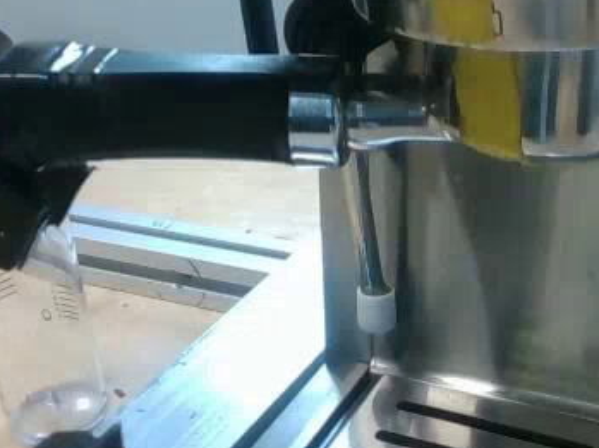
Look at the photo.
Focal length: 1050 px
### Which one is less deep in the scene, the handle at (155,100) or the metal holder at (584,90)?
metal holder

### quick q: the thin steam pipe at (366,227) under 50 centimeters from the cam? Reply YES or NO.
YES

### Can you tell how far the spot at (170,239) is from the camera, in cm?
54.2

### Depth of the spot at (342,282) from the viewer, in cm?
36.3

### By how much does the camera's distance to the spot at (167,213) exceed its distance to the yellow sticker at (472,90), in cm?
41.1

